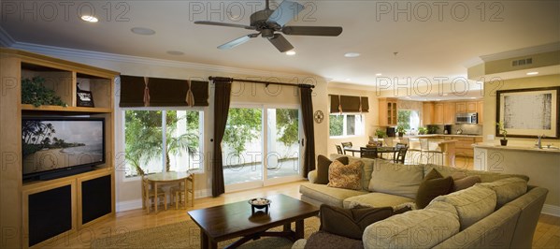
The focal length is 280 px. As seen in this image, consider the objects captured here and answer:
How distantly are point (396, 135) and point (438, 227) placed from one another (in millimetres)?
8713

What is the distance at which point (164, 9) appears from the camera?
2.67 meters

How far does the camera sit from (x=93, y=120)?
4028 millimetres

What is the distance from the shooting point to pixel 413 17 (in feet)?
9.47

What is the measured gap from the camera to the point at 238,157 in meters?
5.80

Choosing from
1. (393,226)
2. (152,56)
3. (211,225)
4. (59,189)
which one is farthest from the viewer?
(152,56)

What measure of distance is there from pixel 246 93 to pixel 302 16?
3.02 meters

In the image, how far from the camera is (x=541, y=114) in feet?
15.9

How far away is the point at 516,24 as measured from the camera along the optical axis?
3101 mm

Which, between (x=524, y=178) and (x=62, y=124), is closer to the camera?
(x=524, y=178)

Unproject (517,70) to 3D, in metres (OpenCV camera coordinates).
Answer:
(3.74, -0.85, 4.37)

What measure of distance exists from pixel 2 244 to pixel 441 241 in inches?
162

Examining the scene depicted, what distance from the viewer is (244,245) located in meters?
3.18

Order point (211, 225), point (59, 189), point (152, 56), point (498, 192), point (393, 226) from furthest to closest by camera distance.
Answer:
point (152, 56), point (59, 189), point (211, 225), point (498, 192), point (393, 226)

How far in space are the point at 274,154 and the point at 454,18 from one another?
430 cm

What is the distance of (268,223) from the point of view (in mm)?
2737

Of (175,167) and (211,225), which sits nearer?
(211,225)

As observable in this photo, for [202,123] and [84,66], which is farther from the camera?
[202,123]

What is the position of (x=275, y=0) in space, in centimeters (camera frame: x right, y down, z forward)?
(-4, -110, 247)

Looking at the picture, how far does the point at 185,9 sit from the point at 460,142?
34.4 feet

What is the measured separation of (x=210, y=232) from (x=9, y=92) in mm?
2636

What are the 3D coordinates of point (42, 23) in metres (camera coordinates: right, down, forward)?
(-2.59, -1.09, 3.03)

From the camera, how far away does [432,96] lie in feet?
29.7
